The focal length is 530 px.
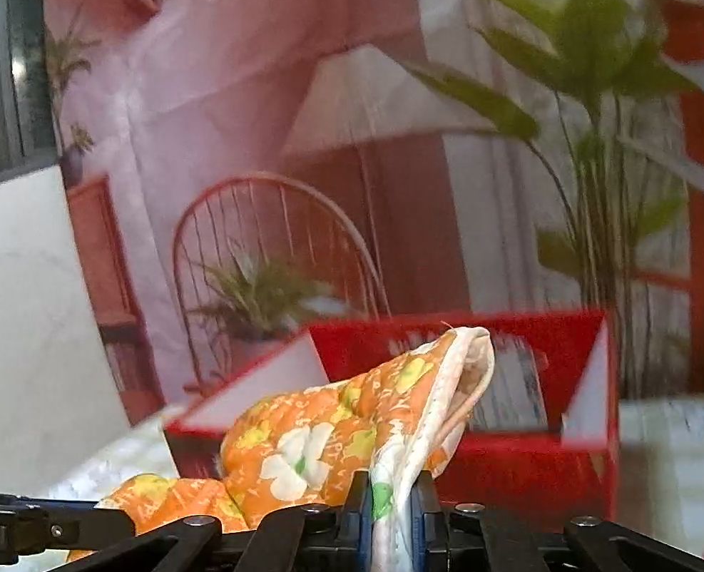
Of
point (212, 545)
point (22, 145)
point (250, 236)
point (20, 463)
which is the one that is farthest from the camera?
point (22, 145)

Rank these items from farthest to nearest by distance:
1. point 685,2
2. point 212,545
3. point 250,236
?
point 250,236, point 685,2, point 212,545

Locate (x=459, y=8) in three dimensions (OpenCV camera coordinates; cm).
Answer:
(12.2, -34.4, 58.6)

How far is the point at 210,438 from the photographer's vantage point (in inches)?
13.93

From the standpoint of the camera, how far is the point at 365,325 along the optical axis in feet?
1.781

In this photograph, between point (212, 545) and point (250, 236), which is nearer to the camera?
point (212, 545)

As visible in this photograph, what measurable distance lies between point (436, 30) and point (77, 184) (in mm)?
819

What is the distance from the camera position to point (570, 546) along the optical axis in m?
0.076

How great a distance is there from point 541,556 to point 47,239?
1366 millimetres

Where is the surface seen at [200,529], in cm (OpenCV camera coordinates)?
(-2.8, 4.2, 8.5)

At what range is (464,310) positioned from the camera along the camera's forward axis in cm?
69.4

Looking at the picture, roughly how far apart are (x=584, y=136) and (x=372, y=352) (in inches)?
13.88

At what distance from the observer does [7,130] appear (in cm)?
121.1

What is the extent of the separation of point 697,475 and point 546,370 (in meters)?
0.171

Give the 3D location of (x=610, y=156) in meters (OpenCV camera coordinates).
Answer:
(0.296, -0.160, 0.563)

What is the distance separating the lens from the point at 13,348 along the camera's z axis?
1.102 metres

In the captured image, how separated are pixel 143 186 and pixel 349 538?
946mm

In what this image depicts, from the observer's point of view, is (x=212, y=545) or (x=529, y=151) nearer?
(x=212, y=545)

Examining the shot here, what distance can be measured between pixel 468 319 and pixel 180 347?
65.4cm

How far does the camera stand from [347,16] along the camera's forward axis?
2.138 feet

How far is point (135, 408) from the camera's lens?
113.3 centimetres

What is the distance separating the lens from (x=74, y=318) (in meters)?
1.213

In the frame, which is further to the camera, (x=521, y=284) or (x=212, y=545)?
(x=521, y=284)
